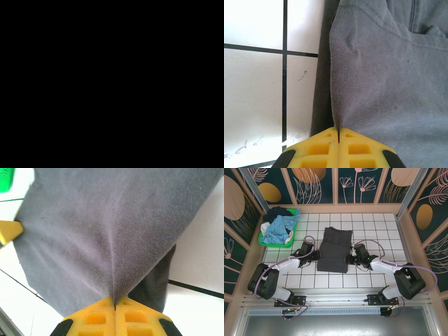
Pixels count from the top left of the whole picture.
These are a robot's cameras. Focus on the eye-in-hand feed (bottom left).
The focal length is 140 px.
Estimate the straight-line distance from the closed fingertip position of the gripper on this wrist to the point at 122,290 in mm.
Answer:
11

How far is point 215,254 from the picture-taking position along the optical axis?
0.114 metres

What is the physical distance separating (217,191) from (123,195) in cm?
8.0

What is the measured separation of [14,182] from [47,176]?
9.56 inches

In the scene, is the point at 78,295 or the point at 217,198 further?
the point at 78,295

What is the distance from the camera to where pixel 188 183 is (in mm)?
100

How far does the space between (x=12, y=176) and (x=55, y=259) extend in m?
0.344

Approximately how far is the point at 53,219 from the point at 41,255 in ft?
0.186

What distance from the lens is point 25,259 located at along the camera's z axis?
221 millimetres

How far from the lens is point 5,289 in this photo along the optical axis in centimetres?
37.1

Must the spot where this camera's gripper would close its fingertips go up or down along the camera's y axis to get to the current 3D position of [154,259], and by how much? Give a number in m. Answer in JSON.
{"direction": "up", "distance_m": 0.030}

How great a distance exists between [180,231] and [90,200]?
0.110 m

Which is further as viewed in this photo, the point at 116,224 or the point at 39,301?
the point at 39,301

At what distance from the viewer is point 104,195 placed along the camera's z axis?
15.5 cm

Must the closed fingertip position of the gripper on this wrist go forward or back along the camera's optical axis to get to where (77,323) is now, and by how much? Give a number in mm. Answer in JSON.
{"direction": "back", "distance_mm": 32}

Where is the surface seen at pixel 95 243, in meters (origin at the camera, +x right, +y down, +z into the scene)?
(-0.017, -0.010, 0.145)

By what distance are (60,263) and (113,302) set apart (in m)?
0.119

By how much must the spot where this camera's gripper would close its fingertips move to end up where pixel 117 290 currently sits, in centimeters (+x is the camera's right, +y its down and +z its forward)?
(0.2, -0.9, 0.2)

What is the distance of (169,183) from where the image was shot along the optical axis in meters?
0.106

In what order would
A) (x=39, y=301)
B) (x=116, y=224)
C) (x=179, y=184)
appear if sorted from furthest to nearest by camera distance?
(x=39, y=301) → (x=116, y=224) → (x=179, y=184)

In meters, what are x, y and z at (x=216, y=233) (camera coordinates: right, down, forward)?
(0.088, -0.017, 0.115)

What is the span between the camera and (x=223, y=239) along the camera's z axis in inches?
4.40

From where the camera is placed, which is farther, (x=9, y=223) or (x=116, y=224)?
(x=9, y=223)

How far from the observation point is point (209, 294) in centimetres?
11.5

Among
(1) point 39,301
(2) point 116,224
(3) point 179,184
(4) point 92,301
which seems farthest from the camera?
(1) point 39,301

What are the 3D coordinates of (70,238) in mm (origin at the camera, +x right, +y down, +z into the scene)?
(-51, -18, 167)

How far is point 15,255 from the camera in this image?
0.345 m
